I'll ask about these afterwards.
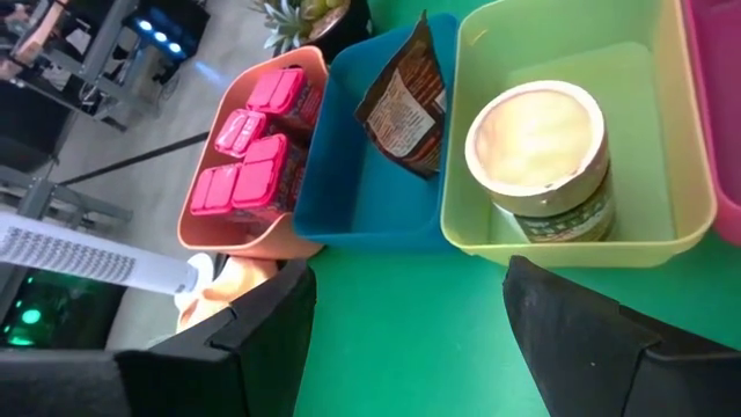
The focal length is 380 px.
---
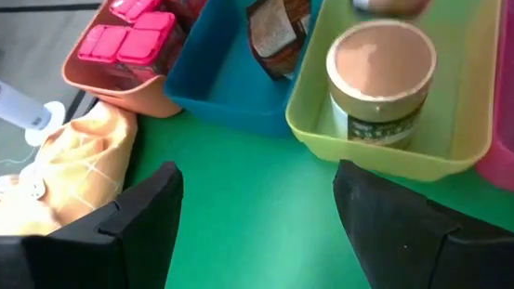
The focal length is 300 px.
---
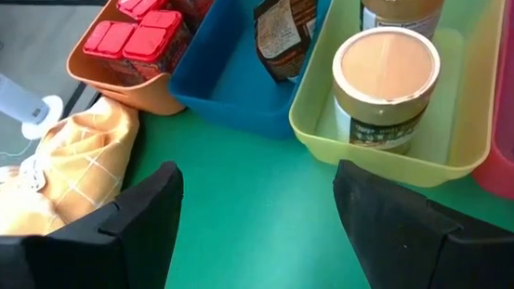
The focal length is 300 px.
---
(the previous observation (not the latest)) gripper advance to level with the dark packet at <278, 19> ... 0.187 meters
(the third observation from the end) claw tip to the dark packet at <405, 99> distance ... 0.184 meters
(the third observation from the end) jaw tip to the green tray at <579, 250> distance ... 0.124 meters
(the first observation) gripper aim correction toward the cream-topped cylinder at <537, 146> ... Right by 0.061 meters and up by 0.027 meters
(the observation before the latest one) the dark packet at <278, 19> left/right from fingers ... Right by 0.033 meters
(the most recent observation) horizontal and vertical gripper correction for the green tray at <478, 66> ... Right by 0.186 meters and up by 0.018 meters
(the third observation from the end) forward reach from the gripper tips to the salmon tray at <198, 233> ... 0.240 meters
